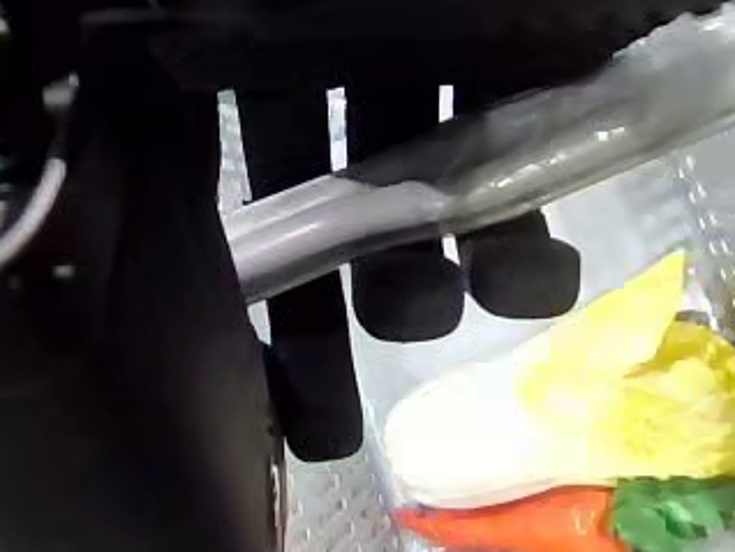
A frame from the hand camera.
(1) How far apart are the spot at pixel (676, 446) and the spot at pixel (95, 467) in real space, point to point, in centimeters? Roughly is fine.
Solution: 34 cm.
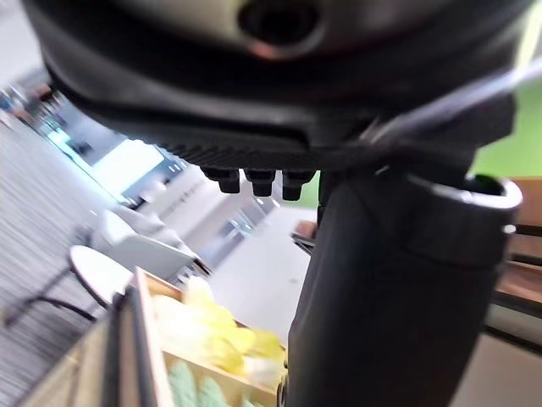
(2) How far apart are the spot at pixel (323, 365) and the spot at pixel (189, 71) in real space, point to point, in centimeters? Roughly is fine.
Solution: 7 cm.
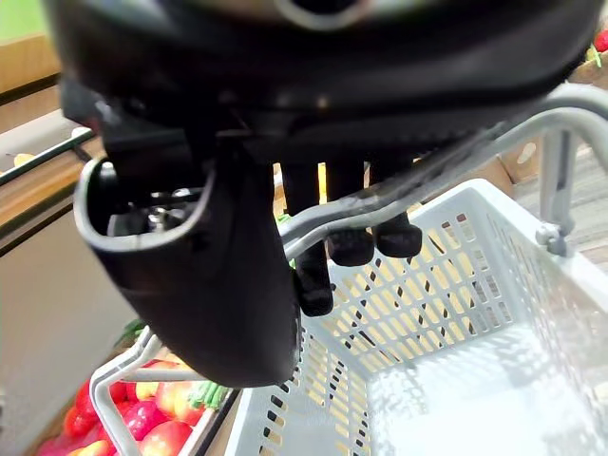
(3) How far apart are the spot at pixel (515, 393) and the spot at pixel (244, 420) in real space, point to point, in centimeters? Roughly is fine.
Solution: 26 cm.
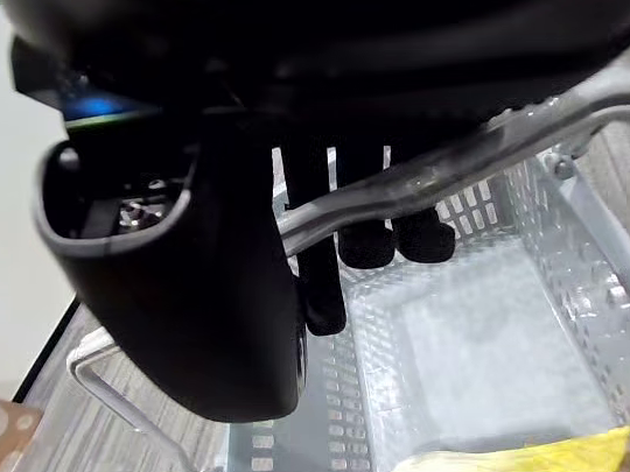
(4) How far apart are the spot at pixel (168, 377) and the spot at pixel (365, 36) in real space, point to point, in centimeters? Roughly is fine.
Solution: 7 cm.
